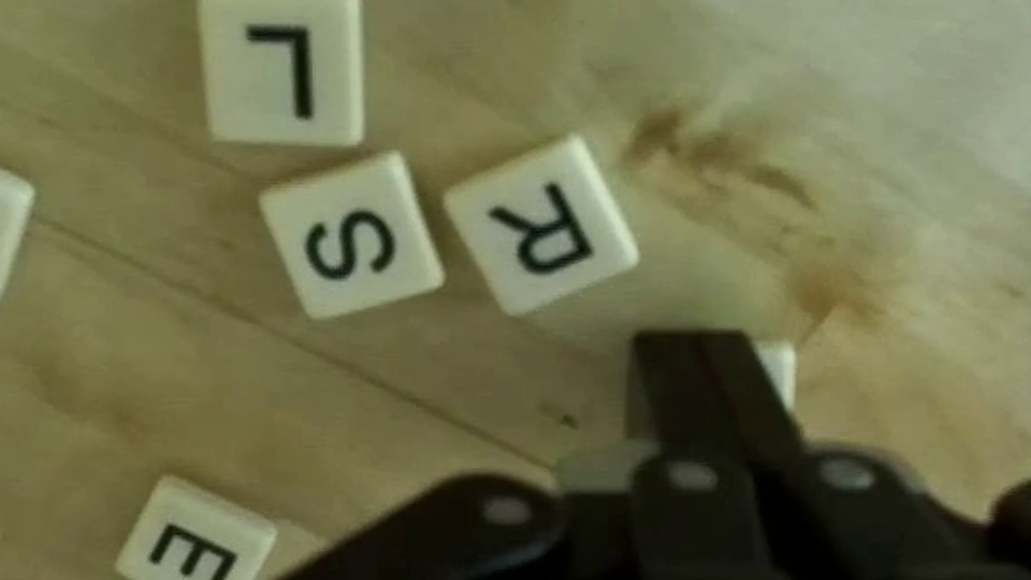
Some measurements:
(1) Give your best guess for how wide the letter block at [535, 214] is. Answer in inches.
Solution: 0.7
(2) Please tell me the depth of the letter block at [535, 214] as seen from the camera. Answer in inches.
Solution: 6.4
